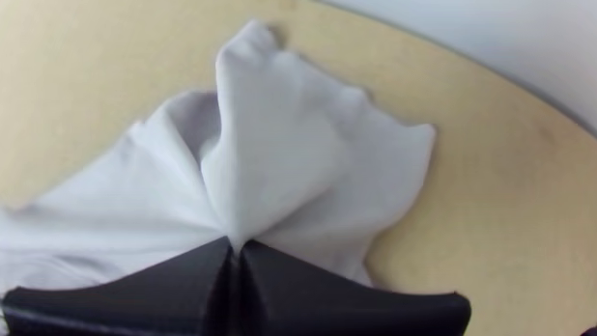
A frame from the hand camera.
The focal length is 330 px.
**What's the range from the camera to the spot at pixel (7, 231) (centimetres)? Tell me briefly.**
The spot at pixel (7, 231) sits 15.9 centimetres from the camera.

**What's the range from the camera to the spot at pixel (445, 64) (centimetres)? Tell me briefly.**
The spot at pixel (445, 64) sits 28.0 centimetres from the camera.

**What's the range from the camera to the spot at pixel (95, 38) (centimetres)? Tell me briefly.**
The spot at pixel (95, 38) sits 23.2 centimetres from the camera.

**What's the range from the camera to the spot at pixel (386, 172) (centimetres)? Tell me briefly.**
The spot at pixel (386, 172) sits 22.3 centimetres from the camera.

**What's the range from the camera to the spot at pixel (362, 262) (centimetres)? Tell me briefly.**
The spot at pixel (362, 262) sits 20.9 centimetres from the camera.

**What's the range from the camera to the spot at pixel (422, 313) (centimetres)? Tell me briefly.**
The spot at pixel (422, 313) sits 4.1 centimetres from the camera.

